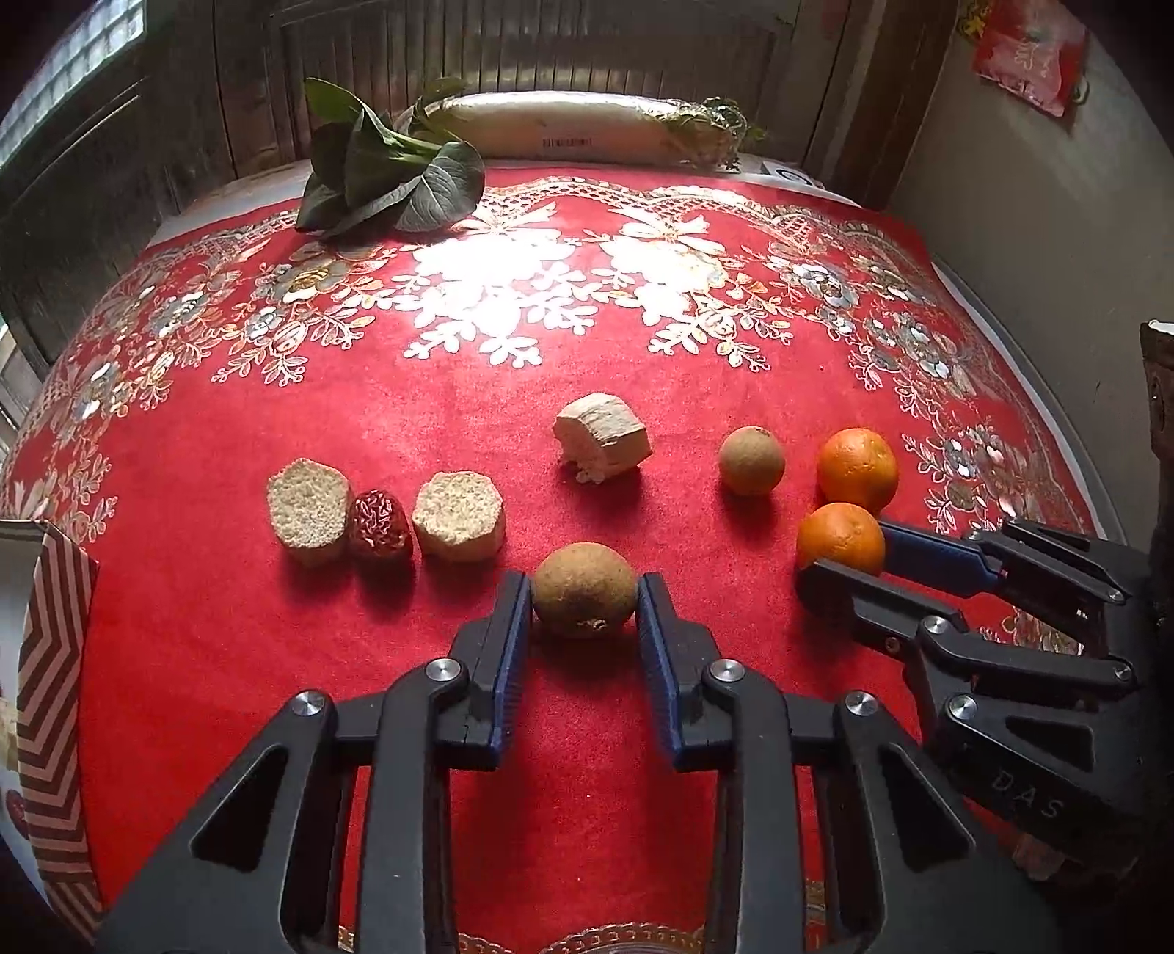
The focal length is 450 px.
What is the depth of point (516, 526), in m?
0.14
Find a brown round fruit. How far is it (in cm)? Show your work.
Position in the image: (585, 589)
Opposite edges: (532, 590), (637, 590)
Apparent size = 637 - 532 = 105 px
Actual size ≈ 2.7 cm
Depth = focal length · actual size / apparent size = 450 · 2.7 / 105 = 11.6 cm
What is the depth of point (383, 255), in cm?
22.4
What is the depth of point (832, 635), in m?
0.13
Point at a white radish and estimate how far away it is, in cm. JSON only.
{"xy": [579, 128], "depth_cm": 29.7}
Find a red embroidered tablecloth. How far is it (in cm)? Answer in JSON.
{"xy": [513, 309], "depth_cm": 20.2}
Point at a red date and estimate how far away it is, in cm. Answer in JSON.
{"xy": [378, 523], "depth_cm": 12.2}
